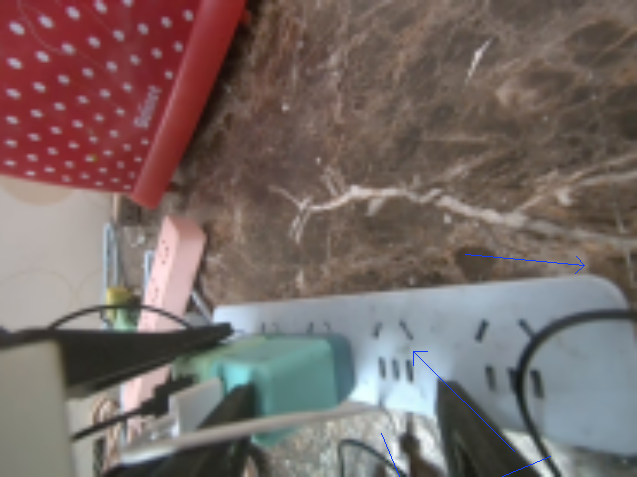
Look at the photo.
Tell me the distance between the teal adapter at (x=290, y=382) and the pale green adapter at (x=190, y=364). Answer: 5.6 cm
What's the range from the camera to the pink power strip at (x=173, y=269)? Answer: 27.7 cm
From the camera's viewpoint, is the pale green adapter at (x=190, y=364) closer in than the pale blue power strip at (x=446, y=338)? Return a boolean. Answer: false
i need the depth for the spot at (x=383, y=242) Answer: 14.9 cm
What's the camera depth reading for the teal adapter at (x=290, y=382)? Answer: 10.4 cm
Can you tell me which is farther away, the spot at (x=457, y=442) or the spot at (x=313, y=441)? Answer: the spot at (x=313, y=441)
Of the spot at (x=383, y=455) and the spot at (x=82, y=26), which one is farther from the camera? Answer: the spot at (x=82, y=26)
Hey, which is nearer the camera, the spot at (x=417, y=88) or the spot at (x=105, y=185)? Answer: the spot at (x=417, y=88)
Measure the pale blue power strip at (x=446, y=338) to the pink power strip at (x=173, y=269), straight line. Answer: 25.5 cm
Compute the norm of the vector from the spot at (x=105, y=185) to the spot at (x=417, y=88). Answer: 33.2 cm
